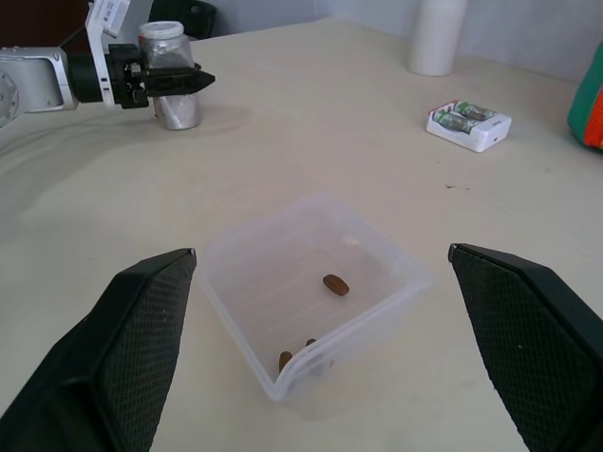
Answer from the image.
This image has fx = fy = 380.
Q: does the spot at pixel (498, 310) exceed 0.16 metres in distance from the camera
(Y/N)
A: N
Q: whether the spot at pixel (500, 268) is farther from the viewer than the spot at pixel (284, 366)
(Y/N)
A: N
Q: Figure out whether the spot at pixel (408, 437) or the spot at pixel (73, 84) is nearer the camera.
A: spot at pixel (408, 437)
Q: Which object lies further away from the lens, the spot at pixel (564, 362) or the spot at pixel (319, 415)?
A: spot at pixel (319, 415)
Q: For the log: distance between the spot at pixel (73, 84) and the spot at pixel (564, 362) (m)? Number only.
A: 0.454
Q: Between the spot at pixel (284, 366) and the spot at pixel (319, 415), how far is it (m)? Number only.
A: 0.032
